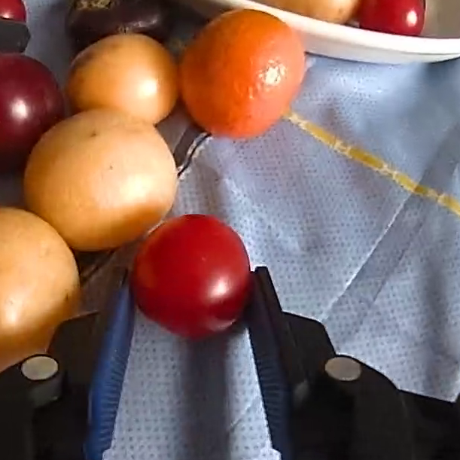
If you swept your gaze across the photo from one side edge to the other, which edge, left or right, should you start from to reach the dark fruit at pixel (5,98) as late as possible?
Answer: right
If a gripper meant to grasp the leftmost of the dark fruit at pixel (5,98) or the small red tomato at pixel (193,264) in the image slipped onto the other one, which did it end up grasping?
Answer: the small red tomato
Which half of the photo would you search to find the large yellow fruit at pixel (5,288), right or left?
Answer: left
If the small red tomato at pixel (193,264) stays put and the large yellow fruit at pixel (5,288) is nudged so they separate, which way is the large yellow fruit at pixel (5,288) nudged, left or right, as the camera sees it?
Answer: left
